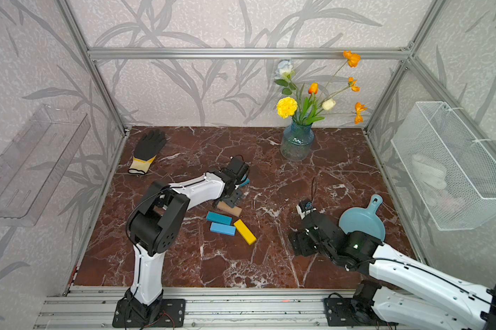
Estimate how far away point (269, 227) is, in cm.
92.5
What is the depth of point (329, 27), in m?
0.917
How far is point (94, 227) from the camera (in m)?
0.935
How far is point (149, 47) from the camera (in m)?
0.959
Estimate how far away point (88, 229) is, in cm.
97.1
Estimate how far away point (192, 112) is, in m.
1.212
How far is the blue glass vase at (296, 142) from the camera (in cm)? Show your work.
Edges: (282, 139), (310, 145)
Real size ≈ 11.2 cm
Apparent size = √((310 − 282)² + (145 − 139)²) = 29 px
Focal length ≈ 260 px
Distance from the camera = focal length × real size / apparent size = 260 × 11.2 / 29 = 100.4 cm
